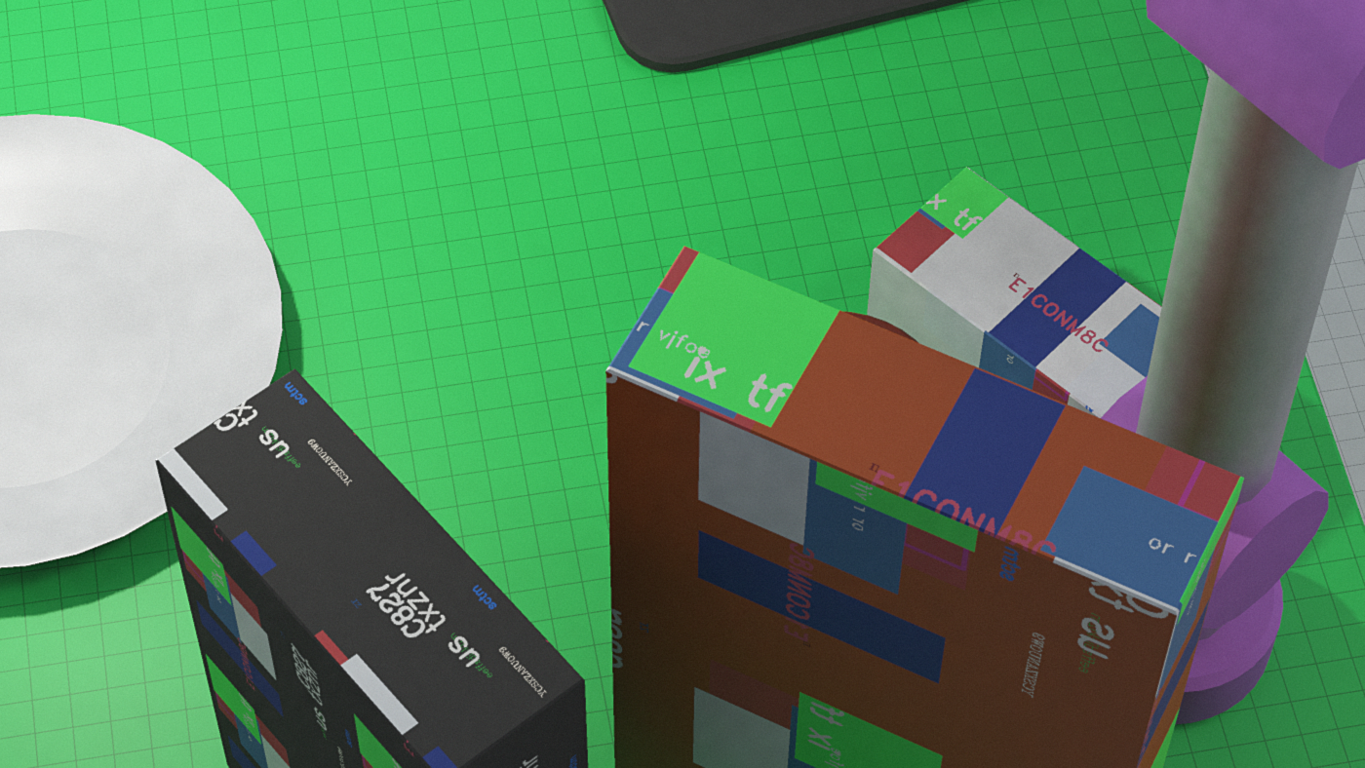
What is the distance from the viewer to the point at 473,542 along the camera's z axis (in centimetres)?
136.1

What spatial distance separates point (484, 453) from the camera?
1.384 meters

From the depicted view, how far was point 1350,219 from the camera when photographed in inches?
100.55

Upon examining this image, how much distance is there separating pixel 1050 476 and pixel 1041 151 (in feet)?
1.536

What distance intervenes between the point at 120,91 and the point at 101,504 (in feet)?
0.747

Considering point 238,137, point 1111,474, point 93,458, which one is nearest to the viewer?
point 1111,474

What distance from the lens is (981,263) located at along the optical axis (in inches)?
53.51

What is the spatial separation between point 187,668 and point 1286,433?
0.467 meters

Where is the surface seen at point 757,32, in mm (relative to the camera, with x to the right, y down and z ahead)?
(34, -159, 1498)

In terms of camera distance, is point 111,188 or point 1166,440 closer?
point 1166,440

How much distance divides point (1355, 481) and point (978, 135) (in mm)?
1026

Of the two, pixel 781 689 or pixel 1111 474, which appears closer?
pixel 1111 474

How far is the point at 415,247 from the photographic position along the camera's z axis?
1.443 meters

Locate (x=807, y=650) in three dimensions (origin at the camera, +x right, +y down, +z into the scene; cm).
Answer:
(4.3, 9.1, 113.0)

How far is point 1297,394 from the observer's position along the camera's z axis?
140.4cm

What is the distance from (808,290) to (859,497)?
40.3 centimetres

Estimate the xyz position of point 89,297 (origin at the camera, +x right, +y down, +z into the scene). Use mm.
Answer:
(-255, -37, 1422)

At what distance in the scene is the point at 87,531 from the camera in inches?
52.75

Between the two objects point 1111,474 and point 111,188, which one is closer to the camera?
point 1111,474

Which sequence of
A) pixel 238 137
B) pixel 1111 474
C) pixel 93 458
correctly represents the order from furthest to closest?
pixel 238 137, pixel 93 458, pixel 1111 474

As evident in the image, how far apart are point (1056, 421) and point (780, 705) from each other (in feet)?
0.613

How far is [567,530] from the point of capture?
136.4 centimetres

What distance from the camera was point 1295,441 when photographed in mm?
1390
